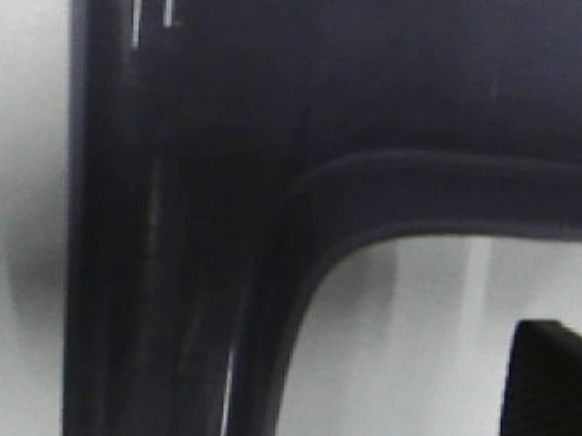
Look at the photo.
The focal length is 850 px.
the spot at pixel <553, 308> range from camera ... 14 cm.
estimated 3D distance, the spot at pixel <324, 410> to the spot at pixel <99, 288> ... 4 cm.
depth to the spot at pixel <35, 307> ... 13 cm.
sensor-to-spot at pixel <380, 293> distance ... 14 cm.
the spot at pixel <170, 435> / the spot at pixel <380, 293> distance ... 4 cm.
camera depth of the spot at pixel <170, 435> ... 15 cm.
